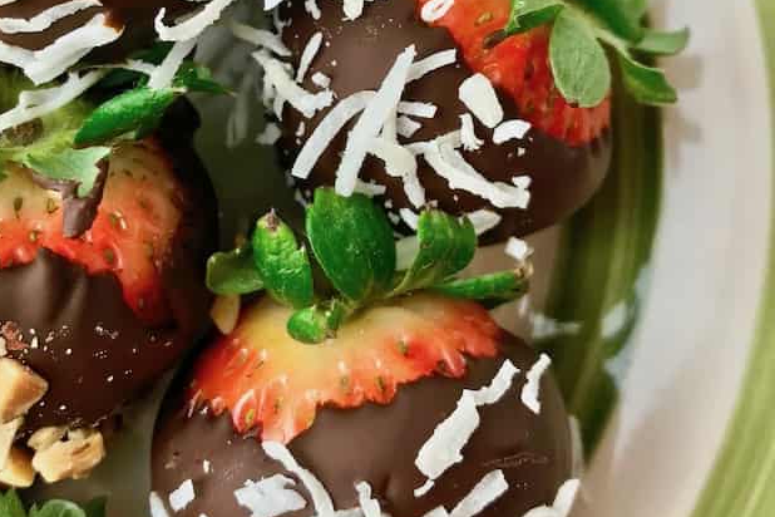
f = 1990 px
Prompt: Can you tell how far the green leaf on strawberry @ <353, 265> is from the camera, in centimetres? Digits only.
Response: 17.9

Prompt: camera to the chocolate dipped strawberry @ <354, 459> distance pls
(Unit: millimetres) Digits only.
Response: 178

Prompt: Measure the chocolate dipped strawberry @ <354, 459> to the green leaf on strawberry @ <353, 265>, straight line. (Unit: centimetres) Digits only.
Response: 1.7

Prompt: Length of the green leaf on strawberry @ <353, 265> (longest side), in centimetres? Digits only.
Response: 2.9

